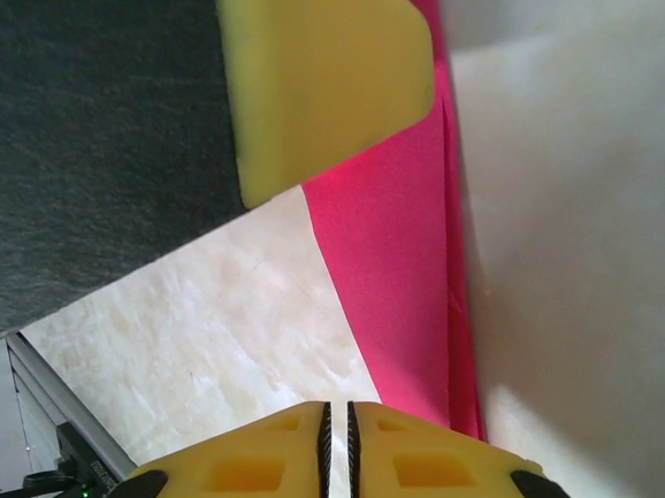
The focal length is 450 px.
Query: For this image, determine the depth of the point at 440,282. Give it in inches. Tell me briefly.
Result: 4.1 in from the camera.
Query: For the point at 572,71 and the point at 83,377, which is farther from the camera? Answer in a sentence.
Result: The point at 83,377, it's more distant.
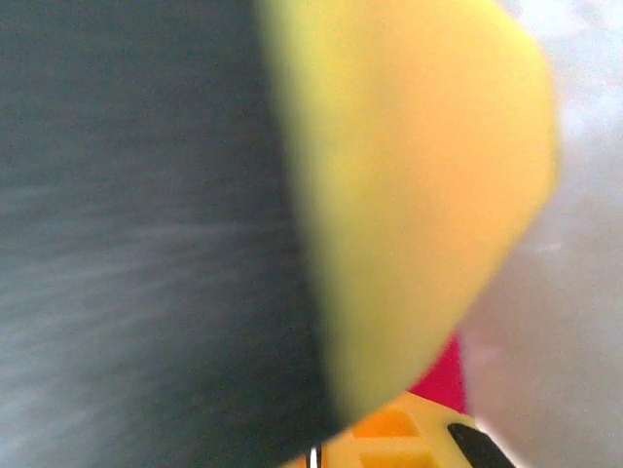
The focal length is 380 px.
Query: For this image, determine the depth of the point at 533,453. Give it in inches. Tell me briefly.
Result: 3.0 in from the camera.
